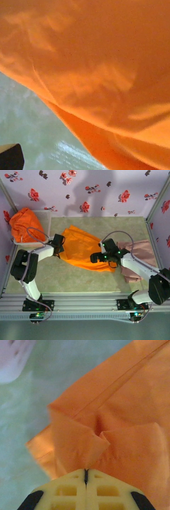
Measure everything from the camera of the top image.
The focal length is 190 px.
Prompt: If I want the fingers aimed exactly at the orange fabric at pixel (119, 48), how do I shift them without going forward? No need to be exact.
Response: Centering the claw on the orange fabric at pixel (119, 48) means moving it 1 cm right and 2 cm up.

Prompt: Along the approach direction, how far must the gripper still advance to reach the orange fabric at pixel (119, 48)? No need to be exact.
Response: The approach depth from the fingertips to the orange fabric at pixel (119, 48) is about 10 cm.

